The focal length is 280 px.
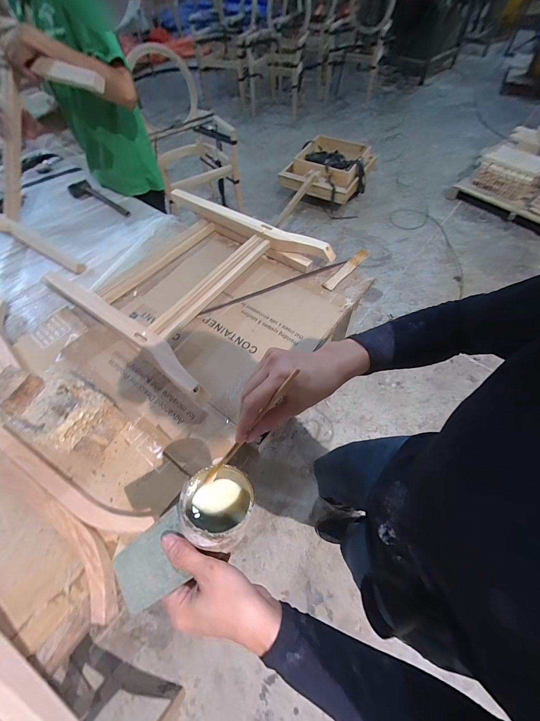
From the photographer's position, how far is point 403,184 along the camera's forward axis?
2.35 metres

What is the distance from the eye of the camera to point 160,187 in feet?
3.88

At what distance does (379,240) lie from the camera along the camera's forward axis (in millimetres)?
2011

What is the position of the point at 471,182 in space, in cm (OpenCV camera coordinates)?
(148.4, -130.8, 209.5)

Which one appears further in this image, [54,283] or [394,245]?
[394,245]

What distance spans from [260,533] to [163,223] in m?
1.29

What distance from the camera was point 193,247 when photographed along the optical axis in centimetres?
95.7

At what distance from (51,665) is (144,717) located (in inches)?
33.67

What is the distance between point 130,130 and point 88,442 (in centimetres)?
109.4

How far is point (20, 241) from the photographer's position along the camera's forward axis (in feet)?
3.35

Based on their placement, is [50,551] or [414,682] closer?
[414,682]

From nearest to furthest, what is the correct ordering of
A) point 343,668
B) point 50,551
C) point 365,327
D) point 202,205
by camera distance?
point 343,668
point 50,551
point 202,205
point 365,327

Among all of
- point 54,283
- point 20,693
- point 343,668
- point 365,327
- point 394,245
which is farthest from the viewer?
point 394,245

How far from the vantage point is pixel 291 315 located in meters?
0.75

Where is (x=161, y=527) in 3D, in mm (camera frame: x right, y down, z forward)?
(-123, 189, 322)

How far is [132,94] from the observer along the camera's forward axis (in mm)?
875

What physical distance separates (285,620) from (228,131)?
245.9 cm

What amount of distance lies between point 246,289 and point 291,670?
0.78 m

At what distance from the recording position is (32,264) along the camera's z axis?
3.173ft

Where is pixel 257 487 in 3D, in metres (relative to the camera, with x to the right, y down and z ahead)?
(-0.057, 0.564, 1.269)

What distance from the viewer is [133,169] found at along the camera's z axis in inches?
44.16

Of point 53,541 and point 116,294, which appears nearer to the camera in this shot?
point 53,541

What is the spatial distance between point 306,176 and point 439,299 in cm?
132.1
